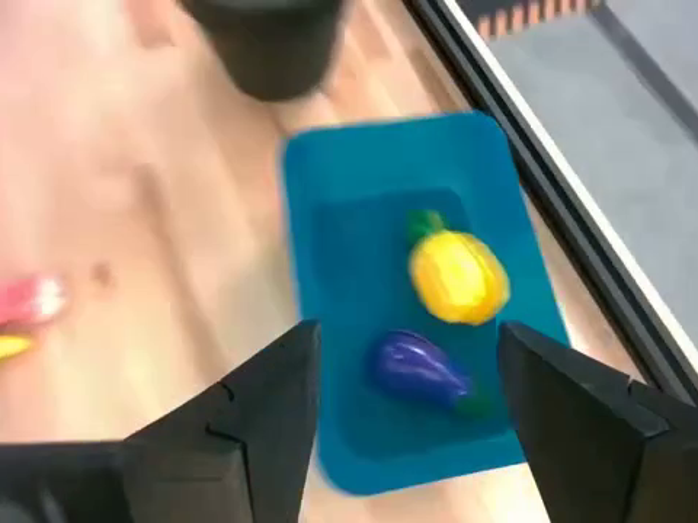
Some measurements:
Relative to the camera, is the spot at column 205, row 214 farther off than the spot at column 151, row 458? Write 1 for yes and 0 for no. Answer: 1
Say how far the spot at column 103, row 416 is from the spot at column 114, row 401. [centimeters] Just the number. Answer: 0.9
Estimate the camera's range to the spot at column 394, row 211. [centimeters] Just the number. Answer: 31.5
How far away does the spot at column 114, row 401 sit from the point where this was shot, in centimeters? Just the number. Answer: 27.2
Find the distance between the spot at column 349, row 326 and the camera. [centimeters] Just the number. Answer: 28.8
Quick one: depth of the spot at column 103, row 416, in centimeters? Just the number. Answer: 27.0
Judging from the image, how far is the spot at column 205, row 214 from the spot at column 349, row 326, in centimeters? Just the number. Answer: 11.9
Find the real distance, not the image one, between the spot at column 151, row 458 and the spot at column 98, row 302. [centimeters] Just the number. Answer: 28.8
